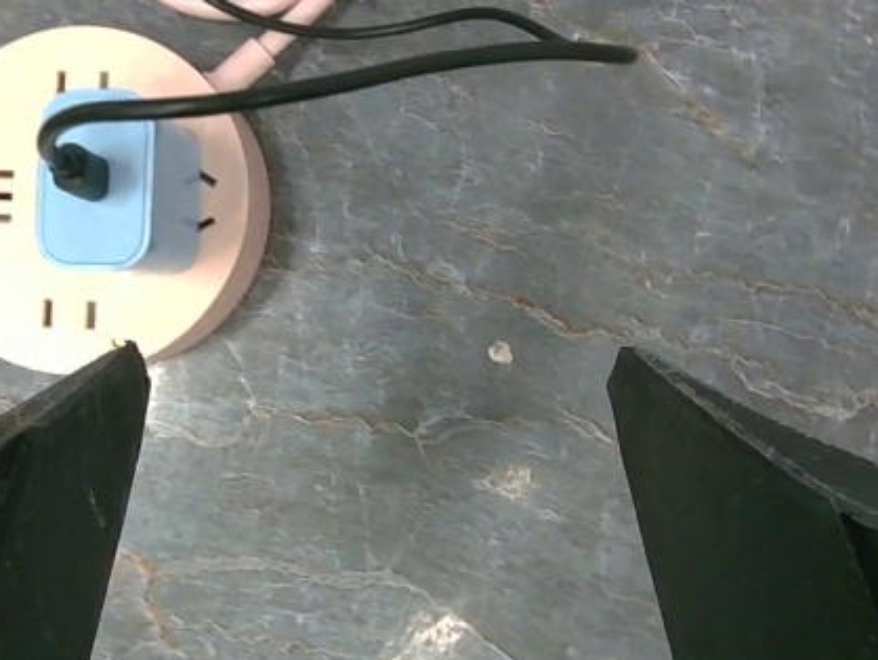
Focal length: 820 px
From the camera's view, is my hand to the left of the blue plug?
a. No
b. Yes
a.
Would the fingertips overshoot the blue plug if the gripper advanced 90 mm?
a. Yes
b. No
a.
